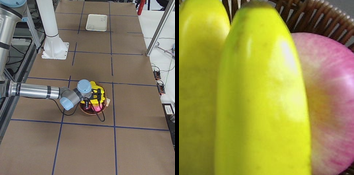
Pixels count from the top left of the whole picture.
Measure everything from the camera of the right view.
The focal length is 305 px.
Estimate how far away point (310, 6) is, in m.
0.188
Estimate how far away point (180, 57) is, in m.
0.146
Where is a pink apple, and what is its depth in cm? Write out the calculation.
Position in the image: (338, 105)
Endpoints: (329, 39), (349, 165)
Apparent span = sqrt((349 - 329)^2 + (165 - 39)^2) = 128 px
True span ≈ 6.6 cm
Depth = focal length * true span / apparent span = 305 * 6.6 / 128 = 15.7 cm
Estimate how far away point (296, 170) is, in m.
0.119
